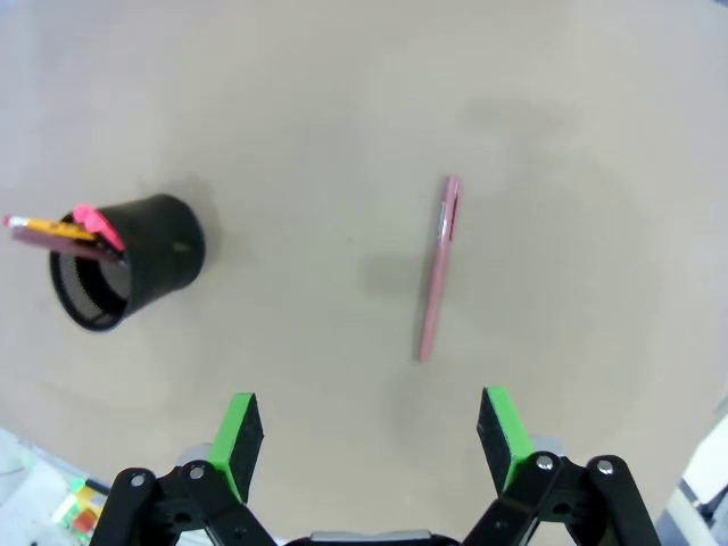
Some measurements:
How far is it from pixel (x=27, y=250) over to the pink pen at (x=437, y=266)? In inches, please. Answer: Around 16.9 in.
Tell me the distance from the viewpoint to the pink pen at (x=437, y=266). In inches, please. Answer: 11.6 in or so.
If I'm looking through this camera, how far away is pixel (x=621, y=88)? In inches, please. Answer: Its depth is about 9.6 in.
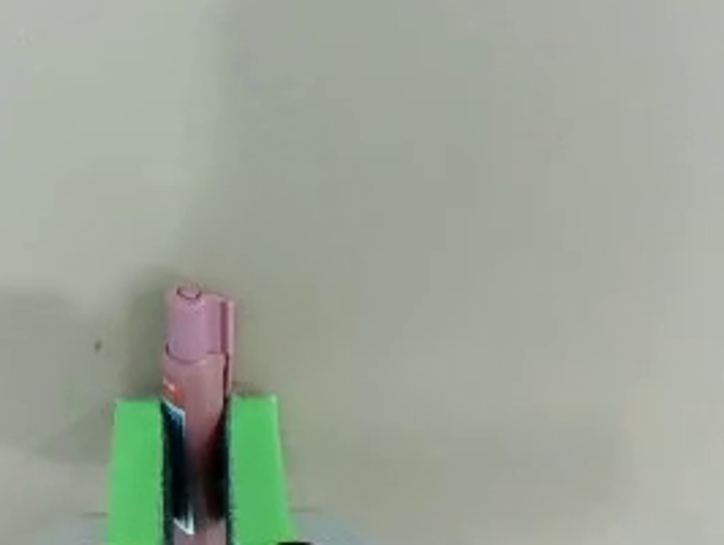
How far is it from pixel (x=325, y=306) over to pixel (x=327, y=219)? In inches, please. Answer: Around 0.6 in.
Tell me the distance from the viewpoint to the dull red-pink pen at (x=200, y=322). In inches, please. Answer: 5.8 in or so.
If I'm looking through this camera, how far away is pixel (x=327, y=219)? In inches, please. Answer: Its depth is about 5.9 in.
